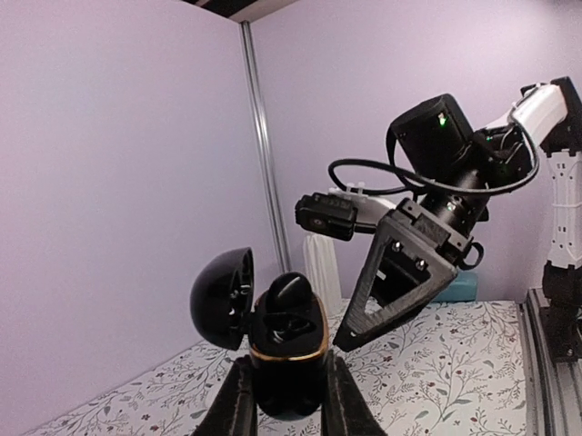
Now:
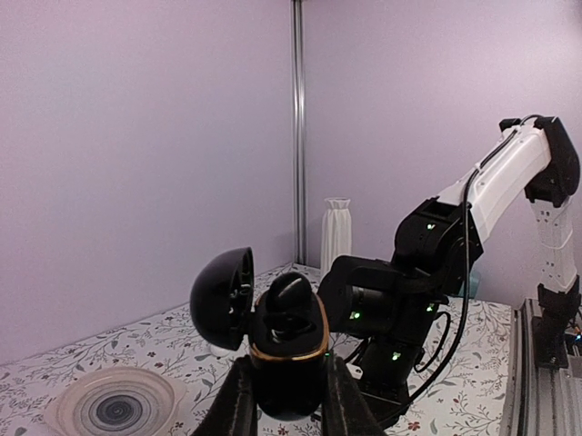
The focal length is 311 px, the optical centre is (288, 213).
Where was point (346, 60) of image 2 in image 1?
[302, 76]
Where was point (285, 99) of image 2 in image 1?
[246, 126]
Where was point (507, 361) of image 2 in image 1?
[522, 363]
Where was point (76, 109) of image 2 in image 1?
[28, 171]
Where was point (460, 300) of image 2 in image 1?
[461, 305]
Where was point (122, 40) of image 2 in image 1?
[66, 91]
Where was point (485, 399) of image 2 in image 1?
[505, 411]
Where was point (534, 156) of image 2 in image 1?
moved
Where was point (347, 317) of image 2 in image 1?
moved
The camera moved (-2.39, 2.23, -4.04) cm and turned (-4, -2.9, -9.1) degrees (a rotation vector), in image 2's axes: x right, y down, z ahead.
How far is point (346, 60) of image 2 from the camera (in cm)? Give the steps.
Same point in image 1: (302, 76)
Lens distortion: too large to triangulate
Depth ≈ 87.1 cm
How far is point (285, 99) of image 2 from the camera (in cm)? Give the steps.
Same point in image 1: (246, 126)
Lens distortion: small
With the camera's turn undone = (246, 126) rotated by (4, 2.9, 9.1) degrees = (277, 98)
Disparity in x = 277 − 285 = -8 px, too small to triangulate
Depth ≈ 95.6 cm
